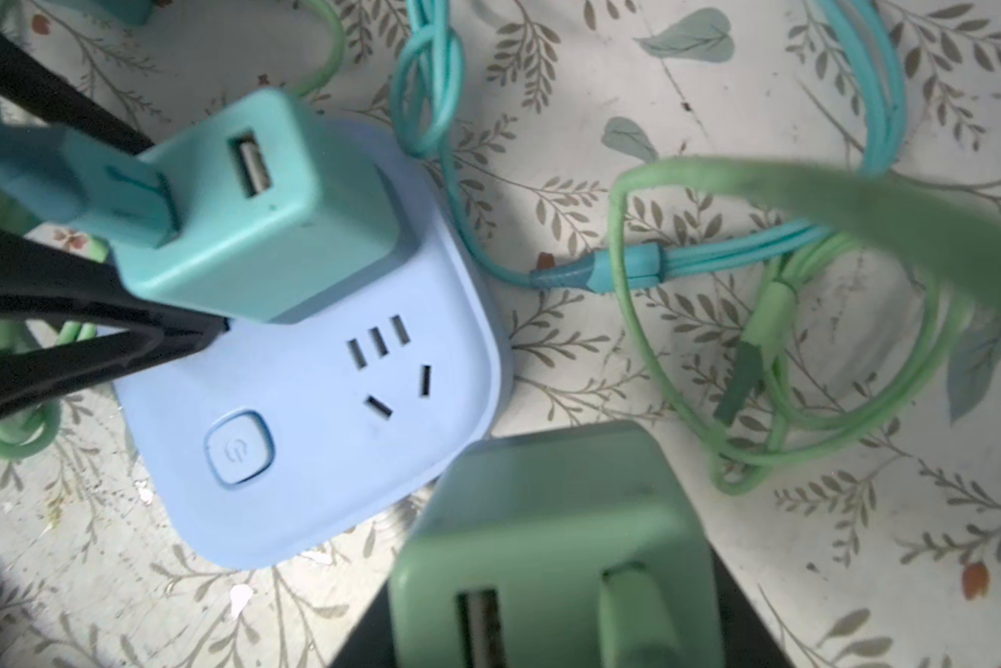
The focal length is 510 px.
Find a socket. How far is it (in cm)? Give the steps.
Pixel: (372, 387)
Edge pixels: (189, 545), (450, 223)
Apparent span = sqrt((450 - 189)^2 + (545 - 223)^2) = 414 px
Physical span: about 10.3 cm
Depth = focal length * physical span / apparent span = 510 * 10.3 / 414 = 12.7 cm
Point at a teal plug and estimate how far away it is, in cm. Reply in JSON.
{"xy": [291, 228], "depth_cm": 9.1}
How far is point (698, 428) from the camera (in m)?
0.152
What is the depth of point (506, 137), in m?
0.169
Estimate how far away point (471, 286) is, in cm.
13.5
